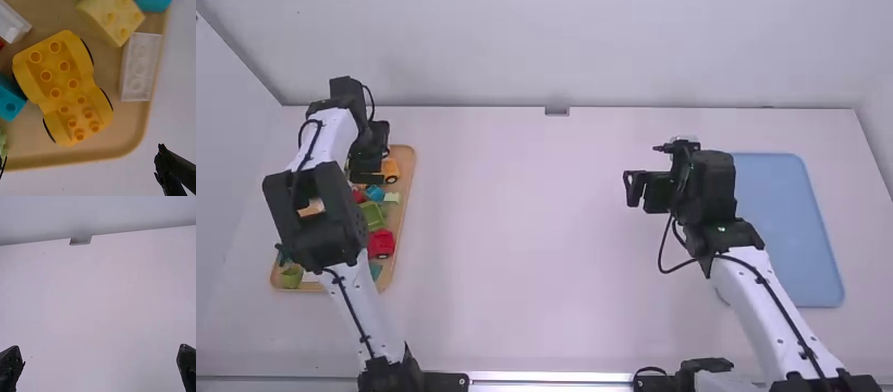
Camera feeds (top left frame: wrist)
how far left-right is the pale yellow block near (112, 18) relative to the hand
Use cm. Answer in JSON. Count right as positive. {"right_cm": 2.7}
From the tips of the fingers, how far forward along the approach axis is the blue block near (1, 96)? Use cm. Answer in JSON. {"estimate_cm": 3.5}
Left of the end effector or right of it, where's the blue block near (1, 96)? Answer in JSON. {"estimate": "left"}
